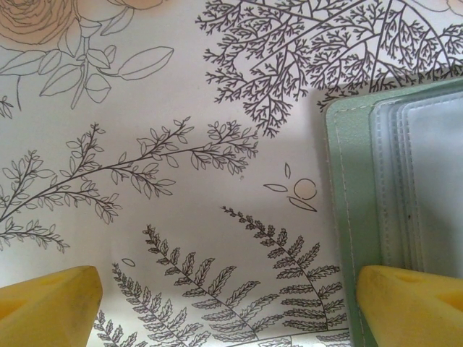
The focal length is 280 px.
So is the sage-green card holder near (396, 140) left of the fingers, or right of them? right
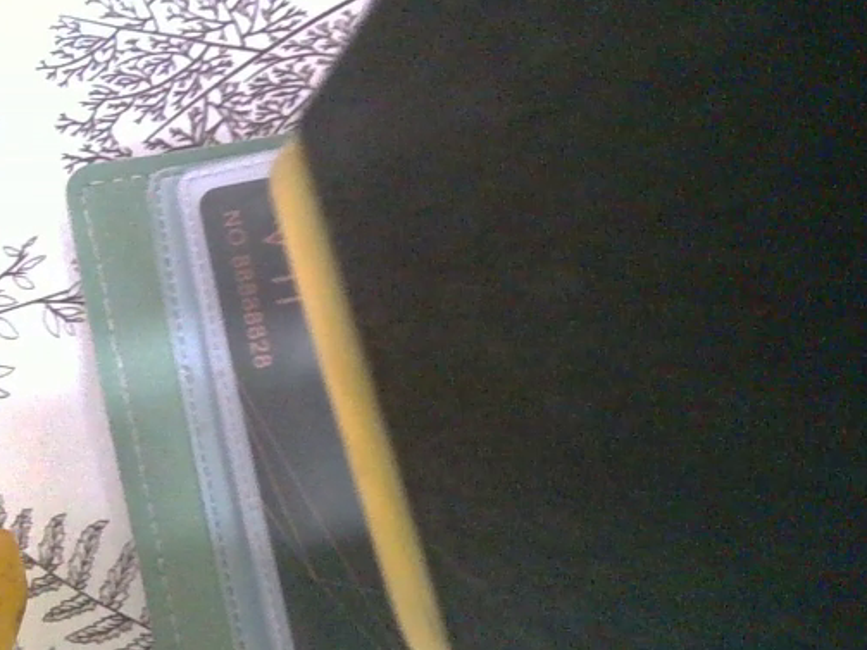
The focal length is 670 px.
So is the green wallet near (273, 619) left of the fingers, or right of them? left
